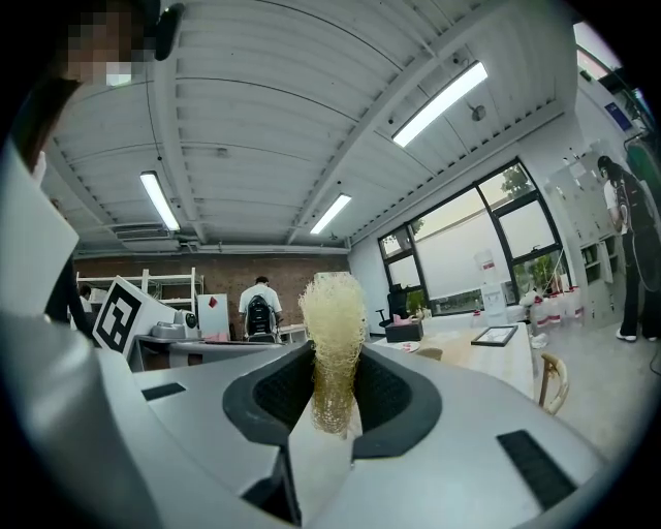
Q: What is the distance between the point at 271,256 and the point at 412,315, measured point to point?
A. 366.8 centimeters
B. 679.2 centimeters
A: A
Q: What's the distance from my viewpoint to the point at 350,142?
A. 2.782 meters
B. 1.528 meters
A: B
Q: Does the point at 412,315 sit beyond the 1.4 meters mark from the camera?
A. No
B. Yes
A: B
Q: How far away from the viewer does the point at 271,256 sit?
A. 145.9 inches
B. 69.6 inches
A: A
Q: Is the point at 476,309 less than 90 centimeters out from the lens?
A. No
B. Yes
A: A
